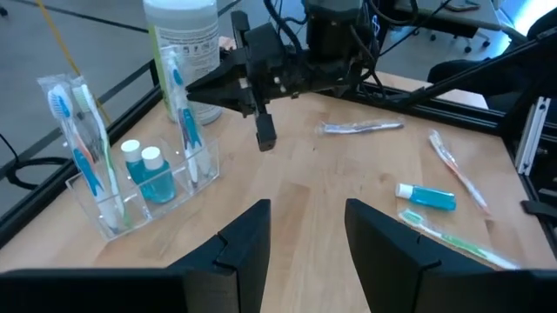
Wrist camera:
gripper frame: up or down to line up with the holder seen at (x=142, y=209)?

In the gripper's frame, pointing straight at the holder seen at (x=142, y=209) requires the gripper to move down.

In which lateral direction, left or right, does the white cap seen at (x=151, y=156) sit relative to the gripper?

Left!

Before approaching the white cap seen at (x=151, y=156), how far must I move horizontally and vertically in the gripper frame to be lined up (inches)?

Aligning the claw with the white cap seen at (x=151, y=156) in the gripper frame takes 6.7 inches left and 2.3 inches down.

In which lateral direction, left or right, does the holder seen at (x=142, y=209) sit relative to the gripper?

Left!

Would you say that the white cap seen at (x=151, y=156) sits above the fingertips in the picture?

Yes.

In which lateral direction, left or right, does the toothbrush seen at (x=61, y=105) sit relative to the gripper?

Left!

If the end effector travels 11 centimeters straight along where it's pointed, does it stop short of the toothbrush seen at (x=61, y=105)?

Yes.

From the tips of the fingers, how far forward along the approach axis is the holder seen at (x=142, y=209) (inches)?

8.9 inches along the approach axis.

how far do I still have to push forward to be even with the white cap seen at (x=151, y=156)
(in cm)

The white cap seen at (x=151, y=156) is 23.0 centimeters ahead.

